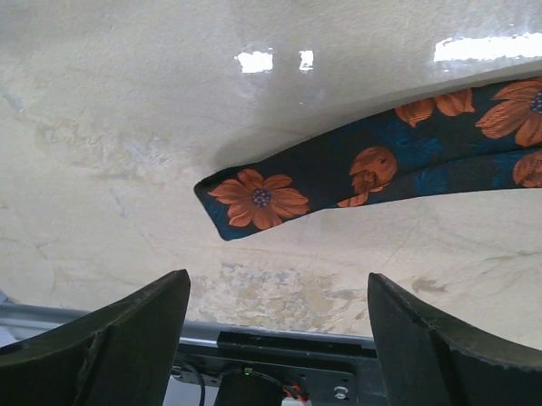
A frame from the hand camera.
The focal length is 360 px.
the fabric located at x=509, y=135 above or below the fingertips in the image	above
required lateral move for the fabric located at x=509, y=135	right
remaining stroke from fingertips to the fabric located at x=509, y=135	45 millimeters
